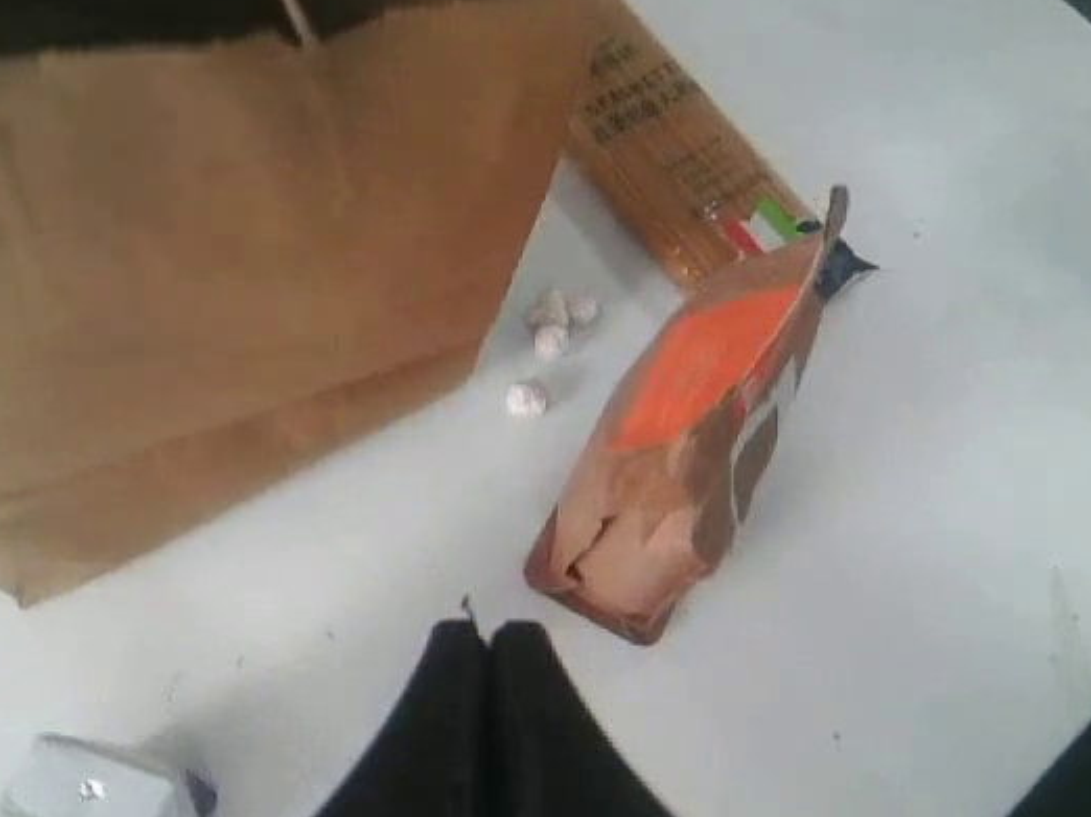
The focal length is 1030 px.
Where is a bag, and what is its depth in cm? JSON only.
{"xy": [657, 498], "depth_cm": 31.6}
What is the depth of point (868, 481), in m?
0.482
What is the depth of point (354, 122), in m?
0.256
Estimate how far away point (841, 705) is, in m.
0.437
